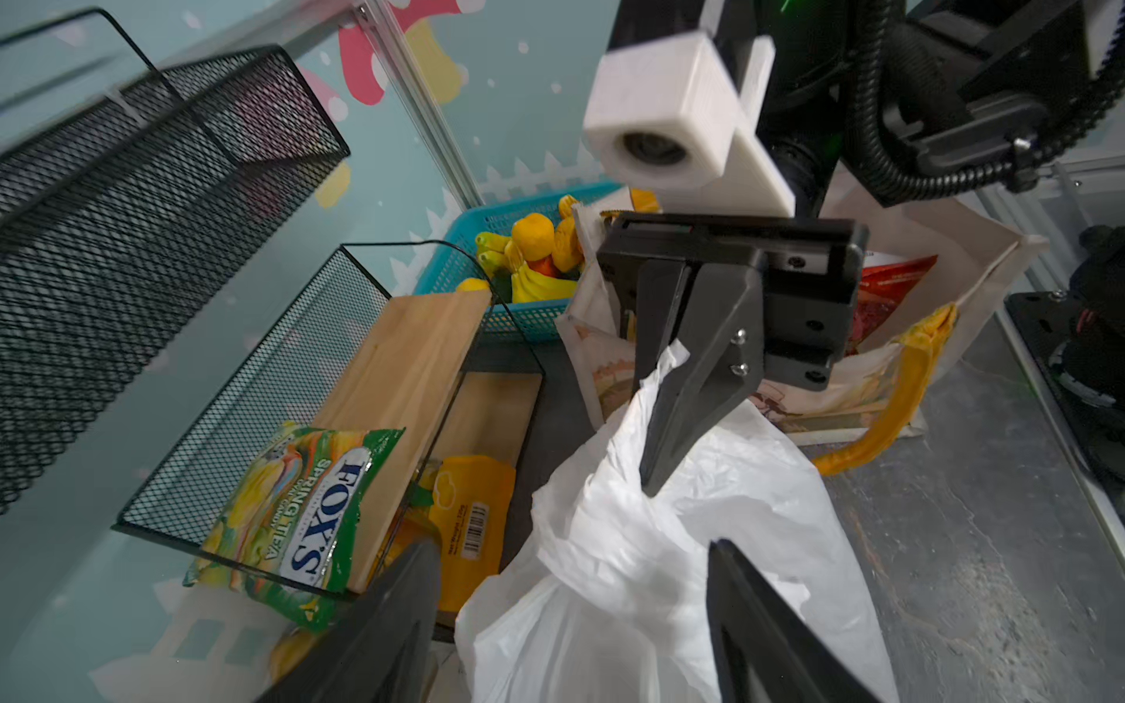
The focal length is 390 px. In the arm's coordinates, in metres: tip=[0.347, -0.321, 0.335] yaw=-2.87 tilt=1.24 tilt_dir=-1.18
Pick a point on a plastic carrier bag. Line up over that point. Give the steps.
Plastic carrier bag: at (747, 481)
Spot straight below the gripper: (597, 594)
Gap right in the picture ≈ 0.055 m
Gap up in the picture ≈ 0.045 m
Picture right, in the arm's axes = (cos(yaw), sin(yaw)) = (cos(-2.87), sin(-2.87)) = (-0.963, -0.268)
Picture up, in the arm's axes = (-sin(yaw), cos(yaw)) = (0.268, -0.963)
Move = gap right × picture right + gap up × picture up = 0.055 × (-0.963, -0.268) + 0.045 × (0.268, -0.963) = (-0.041, -0.058) m
New position = tip + move = (0.347, -0.321) + (-0.041, -0.058) = (0.306, -0.379) m
Length of the move = √((-0.041)² + (-0.058)²) = 0.071 m
Lined up before moving (within 0.02 m)? 0.071 ≥ 0.02, so no
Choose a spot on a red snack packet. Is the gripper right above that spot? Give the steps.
Red snack packet: at (888, 282)
Spot straight below the gripper: (597, 594)
Gap right in the picture ≈ 0.205 m
Gap up in the picture ≈ 0.204 m
Picture right, in the arm's axes = (cos(yaw), sin(yaw)) = (cos(-2.87), sin(-2.87)) = (-0.963, -0.268)
Picture up, in the arm's axes = (-sin(yaw), cos(yaw)) = (0.268, -0.963)
Move = gap right × picture right + gap up × picture up = 0.205 × (-0.963, -0.268) + 0.204 × (0.268, -0.963) = (-0.143, -0.251) m
New position = tip + move = (0.347, -0.321) + (-0.143, -0.251) = (0.204, -0.572) m
Length of the move = √((-0.143)² + (-0.251)²) = 0.289 m
Lined up (within 0.02 m)? 0.289 ≥ 0.02, so no
